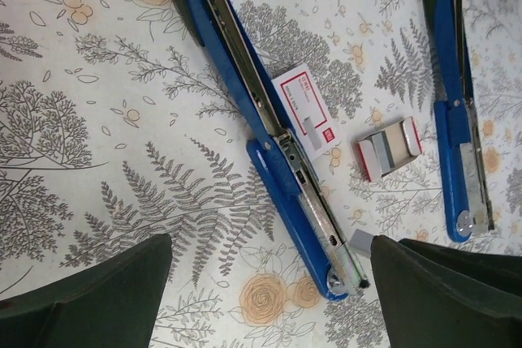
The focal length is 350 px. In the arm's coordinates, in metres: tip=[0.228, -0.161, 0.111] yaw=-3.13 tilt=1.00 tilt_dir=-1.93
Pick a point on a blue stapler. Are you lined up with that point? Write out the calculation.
Blue stapler: at (281, 161)
Going straight down, the gripper lands at: (199, 229)
Error right in the image ≈ 0.050 m
Error up in the image ≈ 0.047 m
Image right, in the arm's axes = (cos(yaw), sin(yaw)) = (cos(-3.13), sin(-3.13)) = (-1.000, -0.012)
Image up, in the arm's axes = (-sin(yaw), cos(yaw)) = (0.012, -1.000)
Move = error right * image right + error up * image up = 0.050 * (-1.000, -0.012) + 0.047 * (0.012, -1.000) = (-0.049, -0.048) m
Target = tip + move = (0.228, -0.161) + (-0.049, -0.048) = (0.179, -0.209) m
Length of the move = sqrt((-0.049)^2 + (-0.048)^2) = 0.069 m
Lined up (within 0.02 m)? 0.069 >= 0.02, so no
